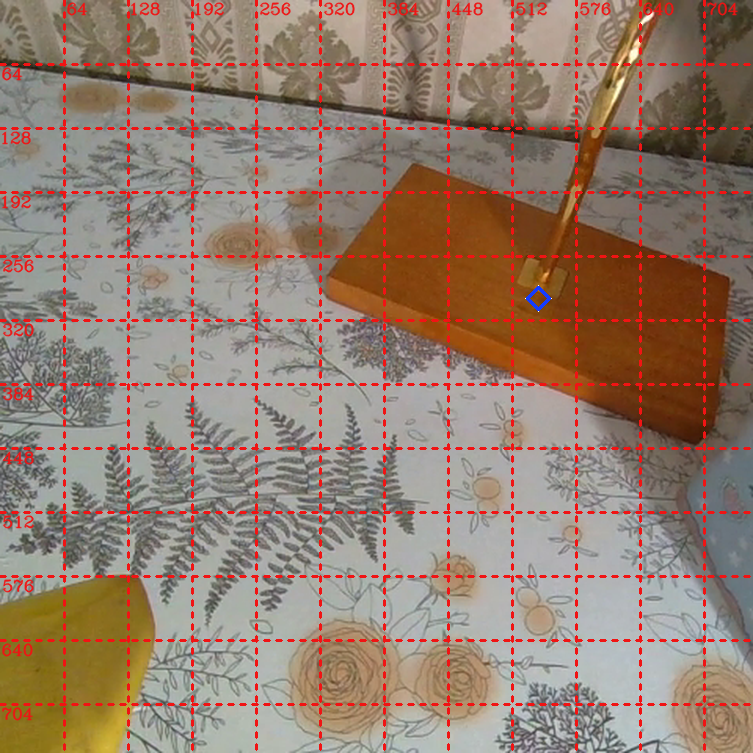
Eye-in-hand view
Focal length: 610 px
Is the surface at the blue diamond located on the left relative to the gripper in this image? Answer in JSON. {"answer": false}
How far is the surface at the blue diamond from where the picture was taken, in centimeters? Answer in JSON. {"answer_cm": 33.6}
